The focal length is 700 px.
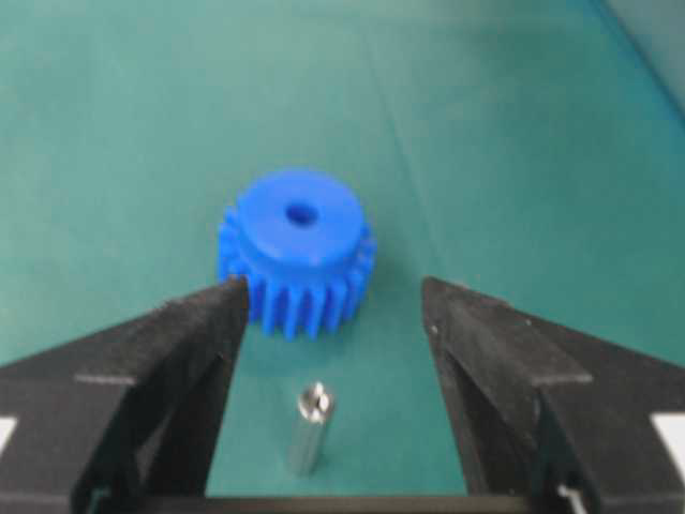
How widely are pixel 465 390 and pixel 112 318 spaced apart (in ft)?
0.618

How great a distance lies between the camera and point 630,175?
1.307ft

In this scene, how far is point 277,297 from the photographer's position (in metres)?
0.273

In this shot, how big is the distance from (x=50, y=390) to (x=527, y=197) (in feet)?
1.059

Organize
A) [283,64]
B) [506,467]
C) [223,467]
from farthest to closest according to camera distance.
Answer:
[283,64] > [223,467] > [506,467]

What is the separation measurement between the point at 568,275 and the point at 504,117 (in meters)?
0.118

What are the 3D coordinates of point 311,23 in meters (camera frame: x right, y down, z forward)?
(-0.020, -0.148, 0.443)

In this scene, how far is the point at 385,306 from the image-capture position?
0.309 m

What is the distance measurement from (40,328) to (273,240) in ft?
0.327

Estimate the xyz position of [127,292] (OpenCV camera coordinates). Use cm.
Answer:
(-9.0, 1.5, 29.2)

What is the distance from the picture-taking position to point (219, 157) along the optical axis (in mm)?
352

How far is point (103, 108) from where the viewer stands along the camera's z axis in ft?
1.183

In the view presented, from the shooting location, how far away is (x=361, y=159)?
0.369 m

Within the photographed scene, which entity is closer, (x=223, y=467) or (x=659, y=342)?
(x=223, y=467)

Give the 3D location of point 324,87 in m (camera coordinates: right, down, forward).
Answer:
(-0.011, -0.098, 0.403)

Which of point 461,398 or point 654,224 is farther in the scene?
point 654,224

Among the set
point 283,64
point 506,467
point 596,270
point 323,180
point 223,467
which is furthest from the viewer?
point 283,64

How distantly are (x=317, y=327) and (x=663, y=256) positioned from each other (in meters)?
0.192

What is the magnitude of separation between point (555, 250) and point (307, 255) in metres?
0.147

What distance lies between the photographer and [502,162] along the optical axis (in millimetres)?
386

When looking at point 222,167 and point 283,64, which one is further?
point 283,64

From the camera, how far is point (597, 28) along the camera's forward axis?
496mm

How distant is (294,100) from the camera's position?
0.391m
